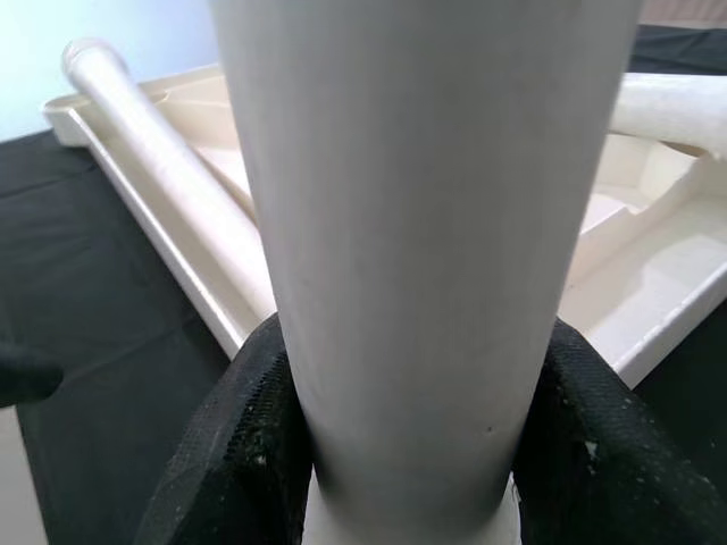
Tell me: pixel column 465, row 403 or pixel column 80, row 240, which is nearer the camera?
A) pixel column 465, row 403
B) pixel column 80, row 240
A
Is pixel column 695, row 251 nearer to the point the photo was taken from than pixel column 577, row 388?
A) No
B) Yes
A
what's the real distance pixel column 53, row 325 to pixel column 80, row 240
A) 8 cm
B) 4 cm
A
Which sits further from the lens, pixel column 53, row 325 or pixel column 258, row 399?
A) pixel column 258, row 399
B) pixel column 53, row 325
B
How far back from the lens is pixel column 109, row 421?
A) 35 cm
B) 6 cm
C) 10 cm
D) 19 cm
D
